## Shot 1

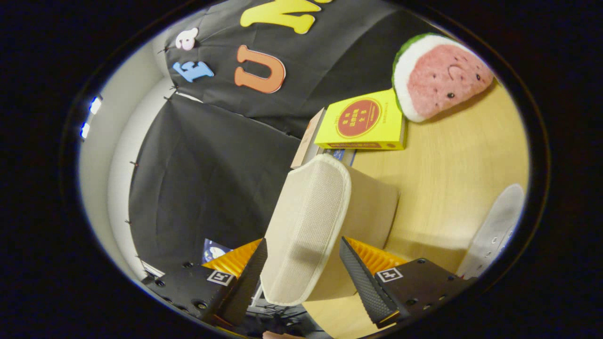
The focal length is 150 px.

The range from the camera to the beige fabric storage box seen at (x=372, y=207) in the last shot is 19.1 centimetres.
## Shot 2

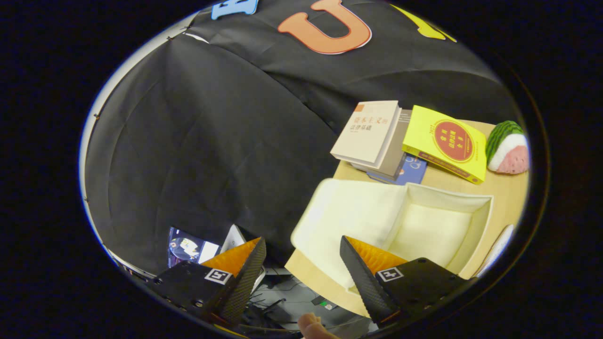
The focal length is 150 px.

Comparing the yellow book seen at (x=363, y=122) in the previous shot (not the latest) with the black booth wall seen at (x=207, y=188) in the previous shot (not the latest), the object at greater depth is the black booth wall.
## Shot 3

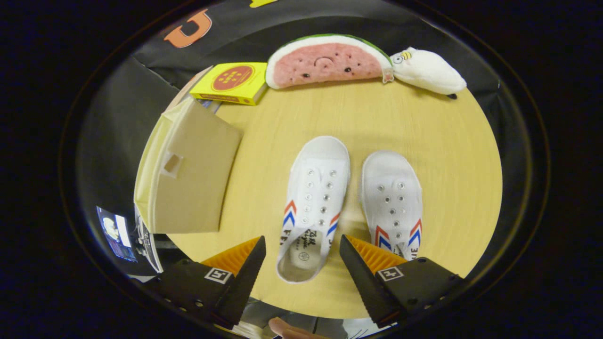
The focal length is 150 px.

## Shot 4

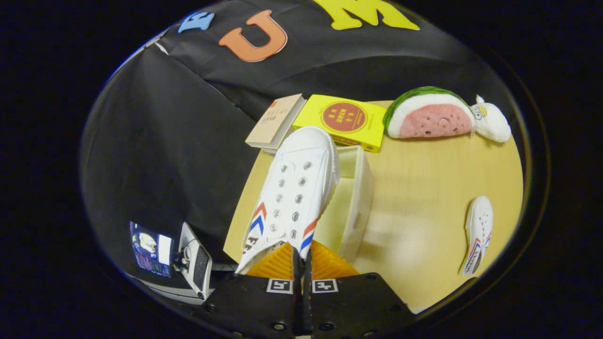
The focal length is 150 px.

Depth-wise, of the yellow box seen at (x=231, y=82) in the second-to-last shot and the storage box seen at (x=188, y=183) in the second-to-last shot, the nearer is the storage box.
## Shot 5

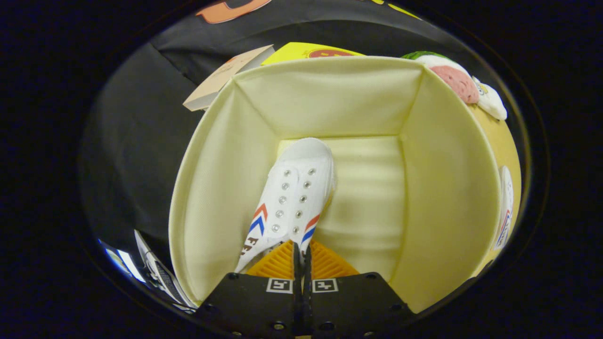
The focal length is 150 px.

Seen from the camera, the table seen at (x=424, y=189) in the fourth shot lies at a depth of 28.2 centimetres.
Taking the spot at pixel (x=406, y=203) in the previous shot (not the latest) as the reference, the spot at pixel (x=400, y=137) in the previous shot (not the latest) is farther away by 6.1 centimetres.
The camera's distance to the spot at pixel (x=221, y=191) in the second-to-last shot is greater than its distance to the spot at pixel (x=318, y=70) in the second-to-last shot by 38.4 centimetres.
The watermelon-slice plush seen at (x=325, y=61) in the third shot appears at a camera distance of 22.0 centimetres.
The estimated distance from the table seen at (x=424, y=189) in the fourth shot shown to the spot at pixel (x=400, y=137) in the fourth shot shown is 17.7 centimetres.
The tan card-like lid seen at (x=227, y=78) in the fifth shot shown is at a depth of 20.3 centimetres.
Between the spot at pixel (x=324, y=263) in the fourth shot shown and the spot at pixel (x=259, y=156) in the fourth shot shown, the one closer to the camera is the spot at pixel (x=324, y=263) in the fourth shot shown.
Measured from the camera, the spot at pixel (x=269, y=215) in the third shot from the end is 25.0 centimetres away.
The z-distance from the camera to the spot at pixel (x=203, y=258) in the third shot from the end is 26.6 centimetres.
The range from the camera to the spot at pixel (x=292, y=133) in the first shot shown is 96.0 centimetres.
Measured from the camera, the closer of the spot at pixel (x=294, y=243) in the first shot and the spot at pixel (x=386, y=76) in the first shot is the spot at pixel (x=294, y=243) in the first shot.
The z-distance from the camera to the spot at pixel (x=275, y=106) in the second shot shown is 67.6 centimetres.
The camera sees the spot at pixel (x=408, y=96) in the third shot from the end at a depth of 23.8 centimetres.
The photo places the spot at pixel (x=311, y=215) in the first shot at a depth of 15.5 centimetres.
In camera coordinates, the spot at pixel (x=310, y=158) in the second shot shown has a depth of 84.0 centimetres.
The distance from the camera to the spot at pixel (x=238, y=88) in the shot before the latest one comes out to 62.8 centimetres.
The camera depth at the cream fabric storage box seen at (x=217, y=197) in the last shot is 11.4 centimetres.
